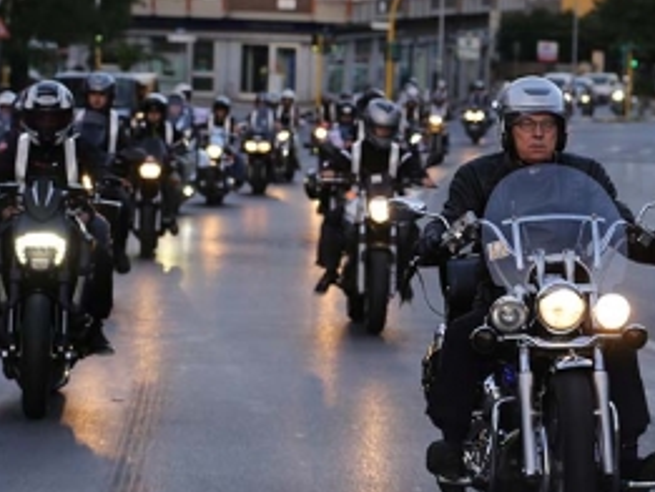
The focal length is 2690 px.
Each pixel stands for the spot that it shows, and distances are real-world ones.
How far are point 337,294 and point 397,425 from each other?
354 inches

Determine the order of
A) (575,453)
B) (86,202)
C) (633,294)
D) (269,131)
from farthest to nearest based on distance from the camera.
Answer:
(269,131)
(633,294)
(86,202)
(575,453)

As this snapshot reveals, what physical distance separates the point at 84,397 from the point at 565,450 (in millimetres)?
5923

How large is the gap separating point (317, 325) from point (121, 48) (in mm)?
58909

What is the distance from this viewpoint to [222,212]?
127ft

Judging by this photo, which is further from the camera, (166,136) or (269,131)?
(269,131)

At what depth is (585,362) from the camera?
28.8ft

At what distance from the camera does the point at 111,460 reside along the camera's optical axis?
460 inches

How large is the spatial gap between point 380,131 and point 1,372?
186 inches

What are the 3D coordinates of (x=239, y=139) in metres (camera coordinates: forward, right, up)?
(44.81, -1.46, 1.78)

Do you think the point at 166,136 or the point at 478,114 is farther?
the point at 478,114

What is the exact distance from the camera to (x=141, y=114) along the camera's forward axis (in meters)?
29.0

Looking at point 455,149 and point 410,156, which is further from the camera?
point 455,149

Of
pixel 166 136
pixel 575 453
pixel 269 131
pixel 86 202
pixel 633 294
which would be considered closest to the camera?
pixel 575 453

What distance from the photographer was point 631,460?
918 centimetres

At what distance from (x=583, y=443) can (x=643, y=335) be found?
1.93 feet

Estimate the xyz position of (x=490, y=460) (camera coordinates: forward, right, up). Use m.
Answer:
(9.42, 0.57, -0.75)

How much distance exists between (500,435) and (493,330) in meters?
0.39

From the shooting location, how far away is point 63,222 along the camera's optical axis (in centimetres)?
1342

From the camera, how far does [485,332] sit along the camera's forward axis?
29.8 ft

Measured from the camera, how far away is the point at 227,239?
30.9m

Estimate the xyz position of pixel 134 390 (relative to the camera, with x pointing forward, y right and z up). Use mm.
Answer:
(14545, -1042, -777)

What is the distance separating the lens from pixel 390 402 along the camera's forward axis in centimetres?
1413
